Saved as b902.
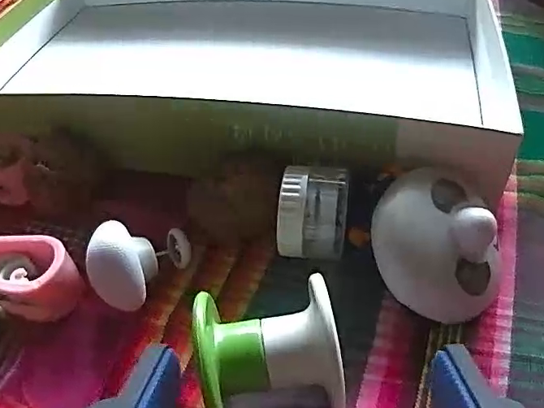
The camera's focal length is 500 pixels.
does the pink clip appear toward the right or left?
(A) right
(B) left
(B) left
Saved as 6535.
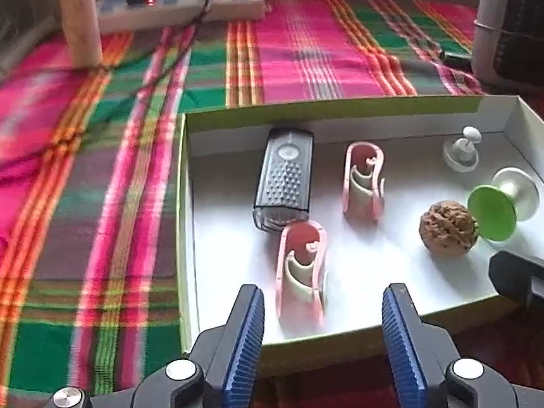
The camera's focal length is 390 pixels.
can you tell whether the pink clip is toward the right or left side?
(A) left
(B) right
(B) right
